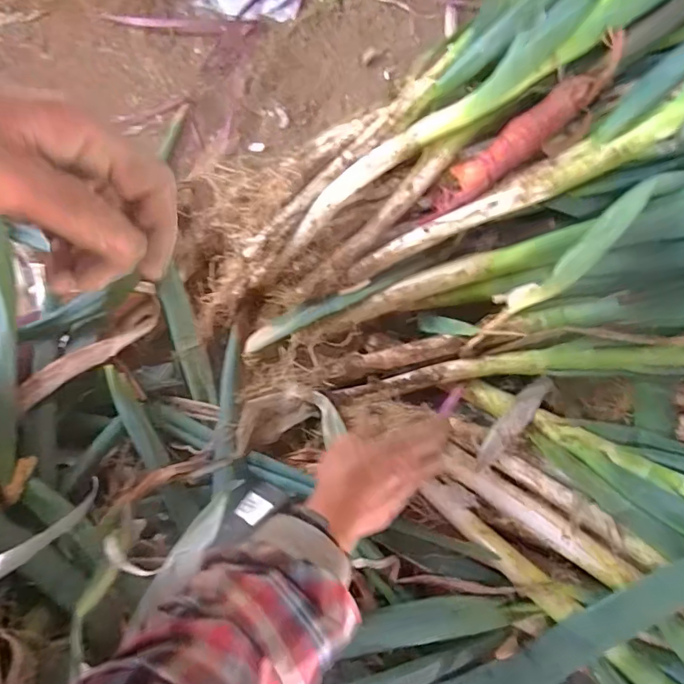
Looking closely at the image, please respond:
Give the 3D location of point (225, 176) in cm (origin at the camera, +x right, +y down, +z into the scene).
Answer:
(-14.4, -20.4, 59.2)

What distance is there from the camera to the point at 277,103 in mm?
646

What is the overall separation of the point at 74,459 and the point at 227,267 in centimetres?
25.2

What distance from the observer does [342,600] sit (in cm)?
27.9

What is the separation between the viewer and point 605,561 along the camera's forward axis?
43.9cm

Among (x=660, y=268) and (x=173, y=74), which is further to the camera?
(x=173, y=74)

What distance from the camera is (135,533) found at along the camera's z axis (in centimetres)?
46.0

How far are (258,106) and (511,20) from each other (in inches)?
12.77

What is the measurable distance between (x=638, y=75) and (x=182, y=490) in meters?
0.64

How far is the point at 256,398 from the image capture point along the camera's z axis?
536 mm

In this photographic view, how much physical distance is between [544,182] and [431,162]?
0.387 ft

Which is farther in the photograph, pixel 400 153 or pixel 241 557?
pixel 400 153

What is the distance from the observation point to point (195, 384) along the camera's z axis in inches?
21.81

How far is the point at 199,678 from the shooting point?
225 millimetres

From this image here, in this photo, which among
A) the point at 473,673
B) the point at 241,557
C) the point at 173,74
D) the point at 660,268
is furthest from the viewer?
the point at 173,74

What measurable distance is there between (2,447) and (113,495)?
11.4 centimetres

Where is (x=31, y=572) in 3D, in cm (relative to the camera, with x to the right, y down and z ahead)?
(-26.1, 19.3, 41.4)

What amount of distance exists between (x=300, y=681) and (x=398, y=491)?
17.3 centimetres

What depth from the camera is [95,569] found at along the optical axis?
401 millimetres

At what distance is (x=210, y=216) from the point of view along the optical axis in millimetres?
595

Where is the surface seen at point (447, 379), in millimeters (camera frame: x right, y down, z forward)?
(117, 41, 530)

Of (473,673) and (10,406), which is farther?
(10,406)

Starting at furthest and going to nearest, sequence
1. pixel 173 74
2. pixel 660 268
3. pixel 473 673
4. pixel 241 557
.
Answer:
pixel 173 74
pixel 660 268
pixel 473 673
pixel 241 557
